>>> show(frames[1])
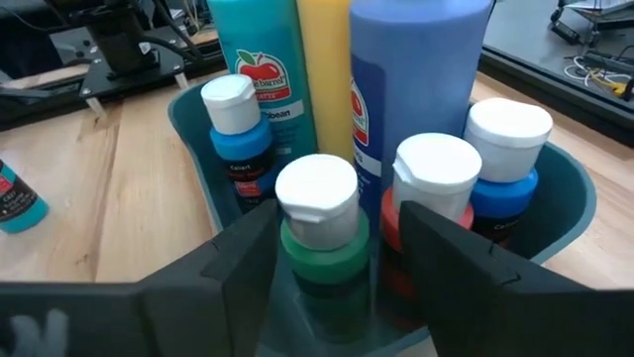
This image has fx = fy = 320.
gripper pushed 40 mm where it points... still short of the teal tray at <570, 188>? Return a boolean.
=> False
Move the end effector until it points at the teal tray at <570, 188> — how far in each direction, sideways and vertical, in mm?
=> right by 86; up by 10
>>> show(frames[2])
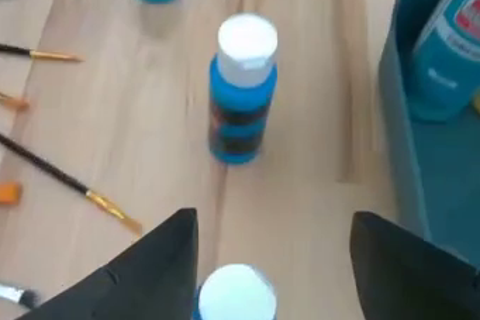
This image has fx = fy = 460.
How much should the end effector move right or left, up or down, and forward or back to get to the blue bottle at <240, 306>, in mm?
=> left by 11; down by 39; forward by 35
